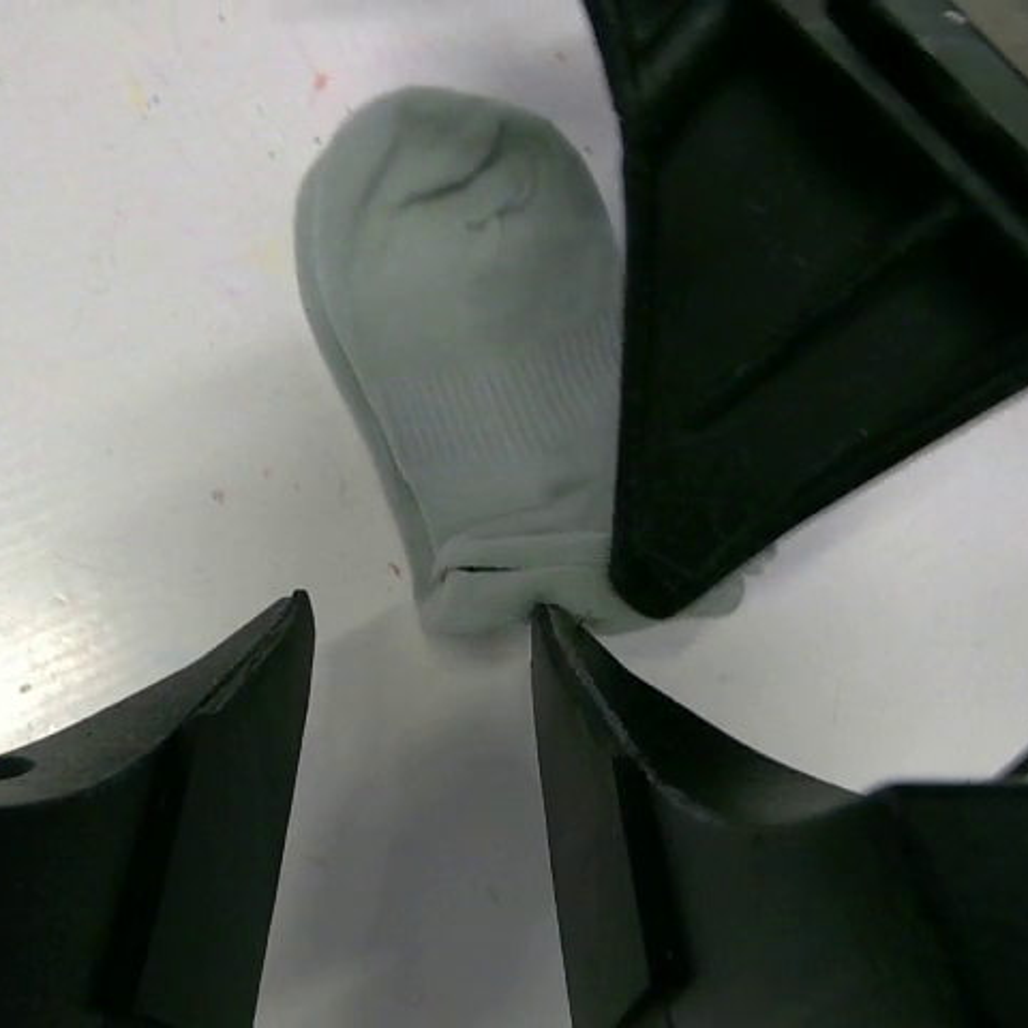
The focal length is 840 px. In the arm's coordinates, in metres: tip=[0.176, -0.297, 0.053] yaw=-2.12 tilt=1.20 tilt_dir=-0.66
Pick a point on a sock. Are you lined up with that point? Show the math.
Sock: pixel (459, 258)
Spot straight below the gripper: (375, 652)
Error right in the image: about 0.016 m
Error up in the image: about 0.100 m
Image right, in the arm's axes = (cos(yaw), sin(yaw)) = (cos(-2.12), sin(-2.12)) = (-0.522, -0.853)
Image up, in the arm's axes = (-sin(yaw), cos(yaw)) = (0.853, -0.522)
Move = error right * image right + error up * image up = 0.016 * (-0.522, -0.853) + 0.100 * (0.853, -0.522) = (0.077, -0.066) m
New position = tip + move = (0.176, -0.297) + (0.077, -0.066) = (0.253, -0.363) m
Distance to move = sqrt(0.077^2 + (-0.066)^2) = 0.101 m
Lined up (within 0.02 m)? 0.101 >= 0.02, so no
